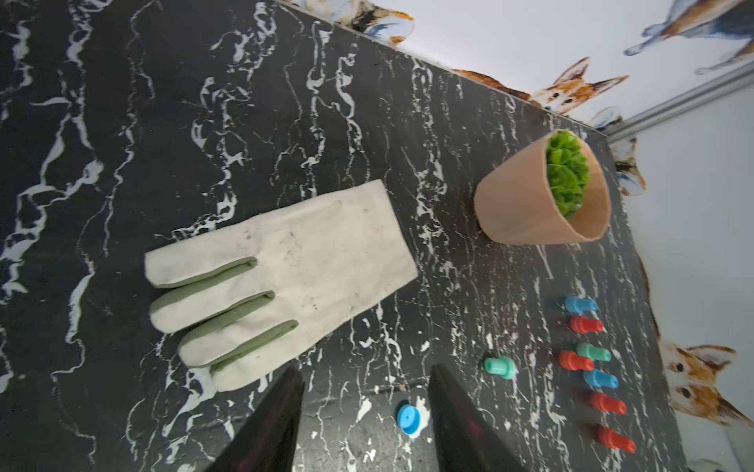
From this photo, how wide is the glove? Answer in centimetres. Roughly 13.7 centimeters.
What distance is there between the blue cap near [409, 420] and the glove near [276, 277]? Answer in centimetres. Best guess: 21.3 centimeters.
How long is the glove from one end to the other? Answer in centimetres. Maybe 25.6 centimeters.
